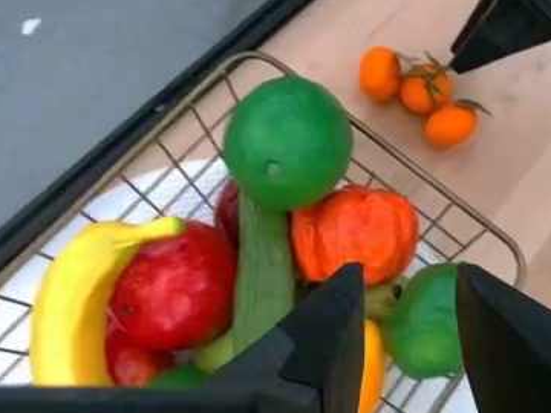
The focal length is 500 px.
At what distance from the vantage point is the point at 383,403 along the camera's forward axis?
0.357 meters

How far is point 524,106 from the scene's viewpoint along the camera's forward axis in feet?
1.384

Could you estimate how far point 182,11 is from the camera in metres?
1.482

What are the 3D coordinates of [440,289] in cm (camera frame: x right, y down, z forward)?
(8.2, 4.2, 23.8)

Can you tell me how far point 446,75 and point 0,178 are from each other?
1.271m

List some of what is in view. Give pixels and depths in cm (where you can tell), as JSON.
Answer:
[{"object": "cucumber", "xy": [265, 266], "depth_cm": 28.5}, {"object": "oranges", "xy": [423, 86], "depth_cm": 39.5}, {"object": "orange pepper", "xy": [352, 234], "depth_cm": 26.8}, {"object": "red apple", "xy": [170, 286], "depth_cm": 29.2}, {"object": "wire basket", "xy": [496, 248]}, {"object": "banana", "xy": [77, 303], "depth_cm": 27.8}]

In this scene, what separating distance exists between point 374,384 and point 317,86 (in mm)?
164

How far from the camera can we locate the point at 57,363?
282 millimetres

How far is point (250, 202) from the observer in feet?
0.993

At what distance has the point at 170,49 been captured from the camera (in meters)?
1.453

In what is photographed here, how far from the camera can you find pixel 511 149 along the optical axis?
0.411 metres

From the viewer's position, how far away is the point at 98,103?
1419 millimetres

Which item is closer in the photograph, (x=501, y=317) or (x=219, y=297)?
(x=501, y=317)

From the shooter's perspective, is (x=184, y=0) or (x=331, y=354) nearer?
(x=331, y=354)

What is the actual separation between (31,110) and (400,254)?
1370 millimetres

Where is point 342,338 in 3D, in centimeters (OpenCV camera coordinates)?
(1.0, 1.9, 7.1)

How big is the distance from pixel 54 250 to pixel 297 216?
0.210 meters

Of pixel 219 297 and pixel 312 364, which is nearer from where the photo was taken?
pixel 312 364
